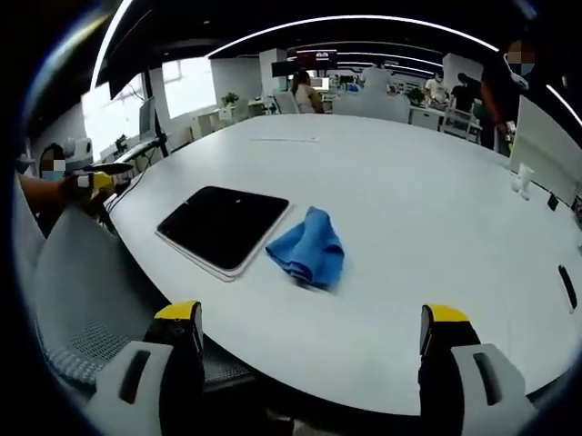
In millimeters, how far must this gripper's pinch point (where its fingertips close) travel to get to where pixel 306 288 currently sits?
73

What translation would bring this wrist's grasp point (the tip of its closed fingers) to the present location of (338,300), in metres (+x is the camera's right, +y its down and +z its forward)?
(0.028, 0.028, 0.057)

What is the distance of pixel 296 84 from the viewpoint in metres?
2.008

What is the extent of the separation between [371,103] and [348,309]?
4.161 feet

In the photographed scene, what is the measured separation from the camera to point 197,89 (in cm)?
315.0

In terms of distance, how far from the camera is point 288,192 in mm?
356

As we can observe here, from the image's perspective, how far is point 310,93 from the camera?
6.829 ft

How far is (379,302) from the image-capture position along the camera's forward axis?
0.577ft

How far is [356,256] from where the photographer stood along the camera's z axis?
0.227 metres

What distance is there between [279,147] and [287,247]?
1.488 feet

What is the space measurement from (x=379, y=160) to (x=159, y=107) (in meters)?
4.428

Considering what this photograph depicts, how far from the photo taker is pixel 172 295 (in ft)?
0.622

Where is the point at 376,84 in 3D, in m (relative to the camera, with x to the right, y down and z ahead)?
(1.128, -2.022, 2.162)

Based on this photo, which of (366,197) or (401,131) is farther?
(401,131)

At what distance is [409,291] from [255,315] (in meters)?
0.169

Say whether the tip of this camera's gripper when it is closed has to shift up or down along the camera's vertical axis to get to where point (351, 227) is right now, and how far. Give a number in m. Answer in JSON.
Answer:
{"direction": "up", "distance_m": 0.045}

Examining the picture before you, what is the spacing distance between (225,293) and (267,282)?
0.051m

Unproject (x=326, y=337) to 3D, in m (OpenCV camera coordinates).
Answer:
(0.023, 0.110, 0.154)

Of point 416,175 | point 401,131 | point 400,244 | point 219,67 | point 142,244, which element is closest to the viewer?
point 400,244

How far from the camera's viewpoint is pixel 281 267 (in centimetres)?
22.1

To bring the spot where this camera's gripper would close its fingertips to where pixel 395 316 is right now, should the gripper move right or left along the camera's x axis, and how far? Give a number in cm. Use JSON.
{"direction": "right", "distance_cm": 8.4}

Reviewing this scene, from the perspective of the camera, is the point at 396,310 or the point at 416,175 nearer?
the point at 396,310

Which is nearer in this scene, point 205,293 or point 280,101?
point 205,293

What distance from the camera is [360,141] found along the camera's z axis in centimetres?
61.4

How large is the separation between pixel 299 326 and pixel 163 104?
4.600m

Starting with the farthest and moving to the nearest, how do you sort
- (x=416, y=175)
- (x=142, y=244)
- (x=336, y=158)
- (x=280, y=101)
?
(x=280, y=101) → (x=336, y=158) → (x=416, y=175) → (x=142, y=244)

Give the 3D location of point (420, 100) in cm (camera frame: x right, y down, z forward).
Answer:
(246.0, -247.9, 279.3)
